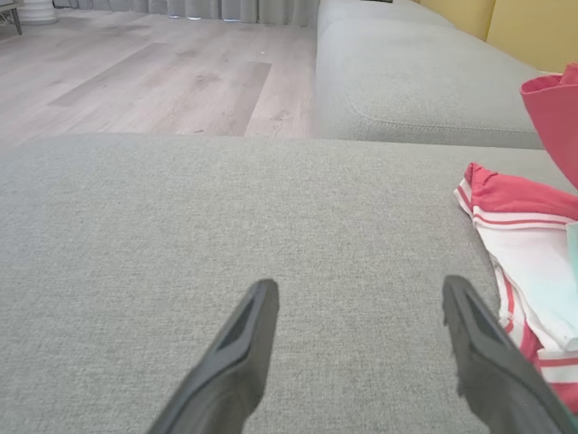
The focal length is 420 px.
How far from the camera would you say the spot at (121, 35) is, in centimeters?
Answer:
About 283.3cm from the camera.
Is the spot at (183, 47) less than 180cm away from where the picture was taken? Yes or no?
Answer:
No
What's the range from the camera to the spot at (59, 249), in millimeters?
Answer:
Looks like 291mm.
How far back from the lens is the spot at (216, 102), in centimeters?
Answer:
It's 180.3cm away.
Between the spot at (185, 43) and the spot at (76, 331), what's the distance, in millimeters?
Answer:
They're about 2816mm apart.
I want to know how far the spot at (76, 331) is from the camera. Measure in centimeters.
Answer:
The spot at (76, 331) sits about 23.0cm away.
